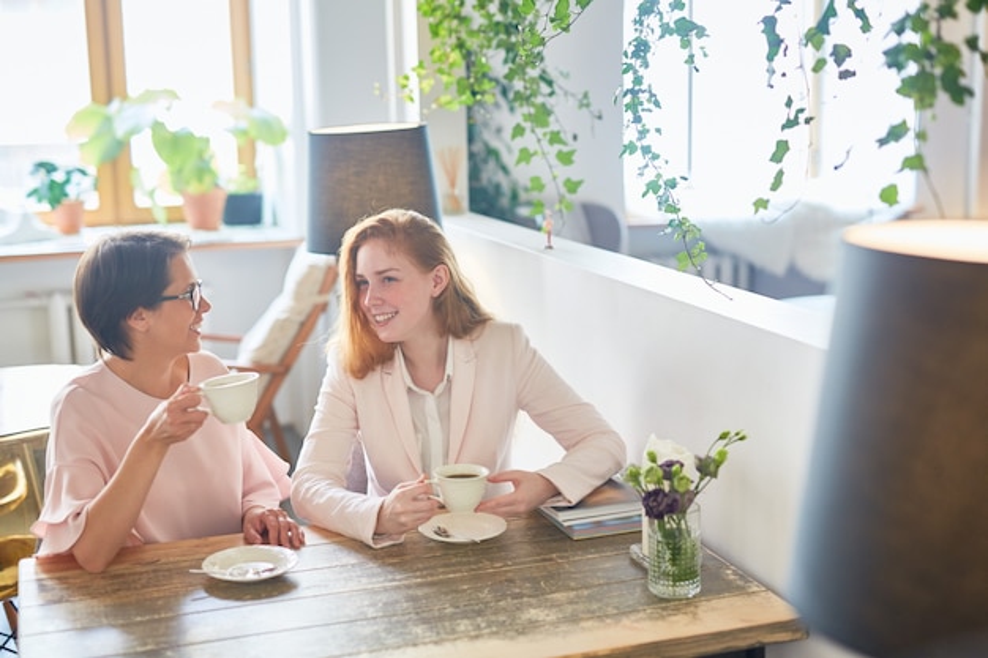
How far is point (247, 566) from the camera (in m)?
2.106
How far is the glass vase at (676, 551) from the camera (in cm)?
196.3
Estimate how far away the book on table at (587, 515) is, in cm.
229.5
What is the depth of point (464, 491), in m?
2.225
